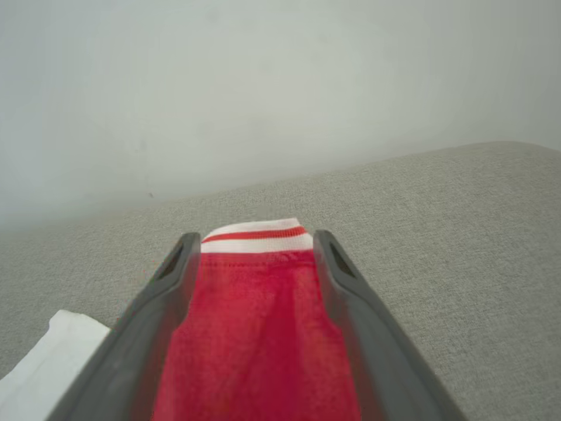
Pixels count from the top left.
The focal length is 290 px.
Which is farther out, the surface at [349, 204] or the surface at [402, 255]?
Answer:
The surface at [349, 204]
Compute the norm of the vector from the surface at [69, 356] to the surface at [174, 95].
Answer:
33.8 cm
Which is closer: the surface at [174, 95], the surface at [285, 173]?
Answer:
The surface at [174, 95]
Determine whether the surface at [69, 356] is positioned at a distance of less than 10 cm from the camera.
Answer:
No
Compute the depth of the surface at [43, 223] in camera coordinates.
Answer:
48.2 cm
Depth to the surface at [374, 305], please.
Answer:
7.5 cm
The surface at [285, 173] and the surface at [349, 204]: distance?
Answer:
25.8 cm
